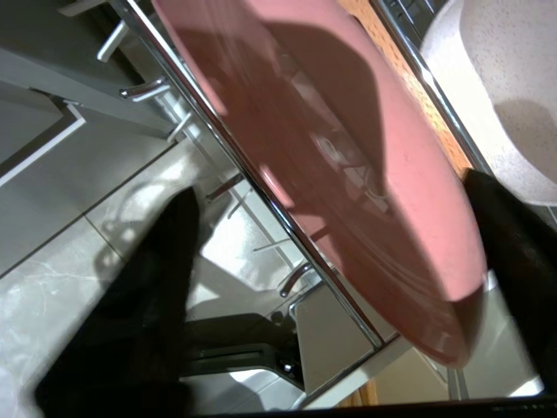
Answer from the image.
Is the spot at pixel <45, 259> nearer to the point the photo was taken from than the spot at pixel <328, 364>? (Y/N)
N
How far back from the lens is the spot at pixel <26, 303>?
77.9 centimeters
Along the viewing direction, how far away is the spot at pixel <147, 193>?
76.3 centimeters
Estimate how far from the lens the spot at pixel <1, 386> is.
80.2 centimeters
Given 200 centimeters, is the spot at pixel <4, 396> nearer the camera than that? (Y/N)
Y
